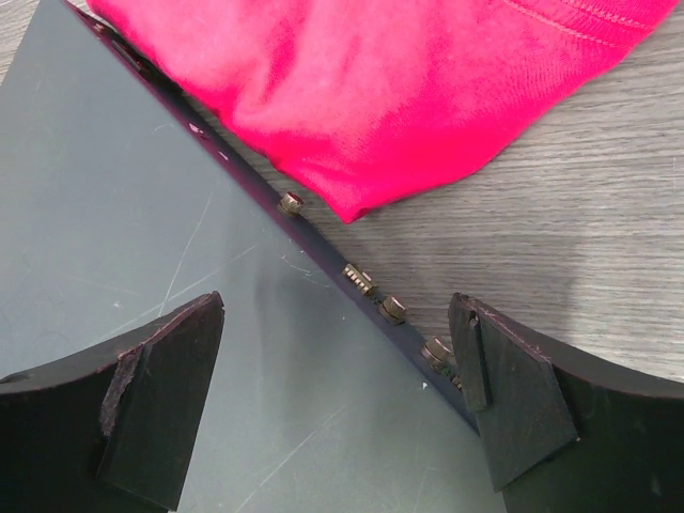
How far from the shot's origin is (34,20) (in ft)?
0.806

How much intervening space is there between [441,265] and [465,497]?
9.0cm

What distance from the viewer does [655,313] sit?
153 millimetres

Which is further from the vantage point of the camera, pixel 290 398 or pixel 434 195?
pixel 434 195

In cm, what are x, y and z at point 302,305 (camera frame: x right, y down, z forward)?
(-1.6, 1.9, 16.7)

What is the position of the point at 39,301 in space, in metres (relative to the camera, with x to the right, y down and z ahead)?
(-0.174, 0.026, 0.236)

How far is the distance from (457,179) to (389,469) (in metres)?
0.118

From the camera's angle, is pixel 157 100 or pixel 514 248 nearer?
pixel 514 248

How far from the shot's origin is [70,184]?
9.03 inches

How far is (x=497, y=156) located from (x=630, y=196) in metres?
0.052

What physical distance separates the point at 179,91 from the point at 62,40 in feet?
0.231

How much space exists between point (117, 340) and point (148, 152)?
136 mm

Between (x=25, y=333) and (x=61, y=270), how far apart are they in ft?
0.158

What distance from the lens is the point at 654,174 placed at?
155 mm

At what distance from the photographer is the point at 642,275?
15.5 cm

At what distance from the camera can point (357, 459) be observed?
154mm

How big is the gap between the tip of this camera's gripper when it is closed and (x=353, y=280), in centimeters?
2.9

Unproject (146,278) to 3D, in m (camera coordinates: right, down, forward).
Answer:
(-0.095, 0.011, 0.202)

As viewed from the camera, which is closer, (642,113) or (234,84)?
(642,113)

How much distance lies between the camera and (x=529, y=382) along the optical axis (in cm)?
8.7

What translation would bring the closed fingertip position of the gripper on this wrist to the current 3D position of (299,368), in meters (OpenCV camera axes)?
(-0.015, 0.026, 0.016)

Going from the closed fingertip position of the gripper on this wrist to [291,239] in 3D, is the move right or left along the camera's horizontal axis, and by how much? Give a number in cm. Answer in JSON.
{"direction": "left", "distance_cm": 1.8}

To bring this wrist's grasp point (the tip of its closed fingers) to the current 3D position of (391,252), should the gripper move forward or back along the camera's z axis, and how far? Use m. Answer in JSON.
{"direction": "forward", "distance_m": 0.046}

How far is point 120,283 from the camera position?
8.24 inches

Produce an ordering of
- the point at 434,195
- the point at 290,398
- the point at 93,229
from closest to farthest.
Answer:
the point at 290,398
the point at 434,195
the point at 93,229

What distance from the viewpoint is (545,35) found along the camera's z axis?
0.510 feet

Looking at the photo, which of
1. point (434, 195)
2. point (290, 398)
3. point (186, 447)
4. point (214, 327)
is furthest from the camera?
point (434, 195)
